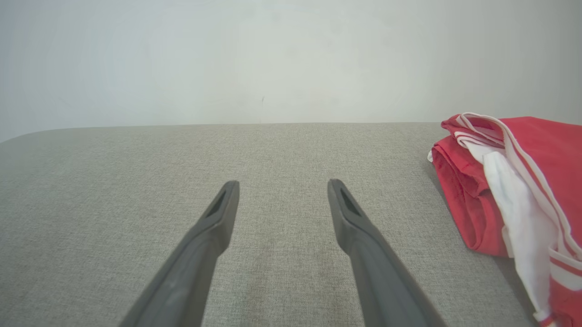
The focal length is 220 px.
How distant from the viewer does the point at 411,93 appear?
532mm

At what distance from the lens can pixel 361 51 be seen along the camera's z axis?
1.627 ft

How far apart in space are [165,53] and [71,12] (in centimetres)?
23.5

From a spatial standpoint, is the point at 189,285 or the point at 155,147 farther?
the point at 155,147

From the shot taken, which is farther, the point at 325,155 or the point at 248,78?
the point at 248,78

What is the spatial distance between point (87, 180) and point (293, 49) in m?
0.459

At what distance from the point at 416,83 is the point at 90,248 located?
25.25 inches

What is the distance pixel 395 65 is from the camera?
0.505 m

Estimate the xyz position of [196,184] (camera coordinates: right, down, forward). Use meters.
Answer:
(-0.109, 0.005, 0.254)

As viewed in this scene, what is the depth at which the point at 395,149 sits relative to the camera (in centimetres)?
31.0

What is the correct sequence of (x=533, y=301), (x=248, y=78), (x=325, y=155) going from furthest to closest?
(x=248, y=78) → (x=325, y=155) → (x=533, y=301)

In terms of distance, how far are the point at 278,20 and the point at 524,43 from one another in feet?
1.756

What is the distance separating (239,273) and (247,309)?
0.090 ft

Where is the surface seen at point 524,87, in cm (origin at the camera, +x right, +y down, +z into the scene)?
(54.5, -21.7, 49.8)

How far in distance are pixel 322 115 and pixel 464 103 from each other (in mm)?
343

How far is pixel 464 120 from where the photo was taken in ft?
0.712

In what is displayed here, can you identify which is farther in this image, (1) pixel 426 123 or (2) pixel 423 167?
(1) pixel 426 123

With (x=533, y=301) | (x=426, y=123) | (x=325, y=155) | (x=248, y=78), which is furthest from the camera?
(x=248, y=78)

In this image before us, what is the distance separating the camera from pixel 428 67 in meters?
0.500

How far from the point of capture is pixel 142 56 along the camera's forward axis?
20.96 inches

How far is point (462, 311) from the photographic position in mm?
145

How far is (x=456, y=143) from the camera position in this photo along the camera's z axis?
0.736ft

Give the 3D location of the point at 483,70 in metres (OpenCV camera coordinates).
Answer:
(0.433, -0.249, 0.491)
